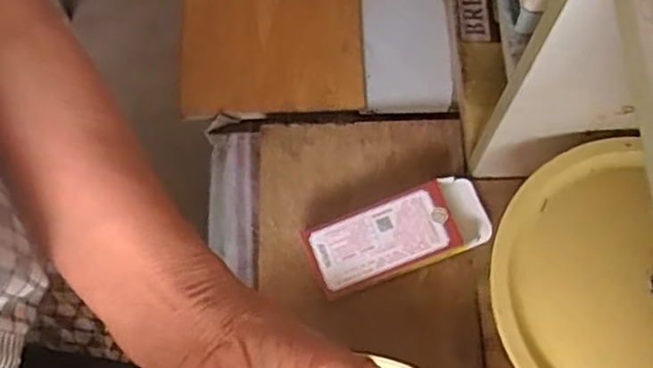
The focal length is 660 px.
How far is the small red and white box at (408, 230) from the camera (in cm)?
54.5
